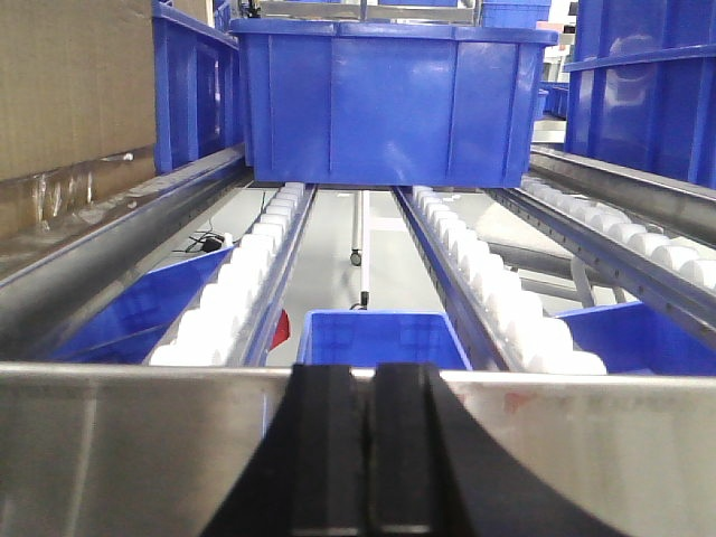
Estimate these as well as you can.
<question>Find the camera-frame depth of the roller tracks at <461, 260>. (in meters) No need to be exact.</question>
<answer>around 0.40 m</answer>
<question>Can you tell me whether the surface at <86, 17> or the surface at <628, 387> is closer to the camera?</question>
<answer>the surface at <628, 387></answer>
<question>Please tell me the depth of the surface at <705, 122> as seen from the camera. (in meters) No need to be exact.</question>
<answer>around 0.67 m</answer>
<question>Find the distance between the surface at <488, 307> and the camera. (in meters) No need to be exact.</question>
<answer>around 0.32 m</answer>
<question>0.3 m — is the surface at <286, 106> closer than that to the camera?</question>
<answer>nope</answer>
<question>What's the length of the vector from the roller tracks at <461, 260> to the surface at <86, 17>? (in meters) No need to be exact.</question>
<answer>around 0.33 m</answer>
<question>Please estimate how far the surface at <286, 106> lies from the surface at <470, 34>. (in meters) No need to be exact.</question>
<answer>around 0.21 m</answer>
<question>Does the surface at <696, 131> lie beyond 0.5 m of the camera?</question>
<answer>yep</answer>
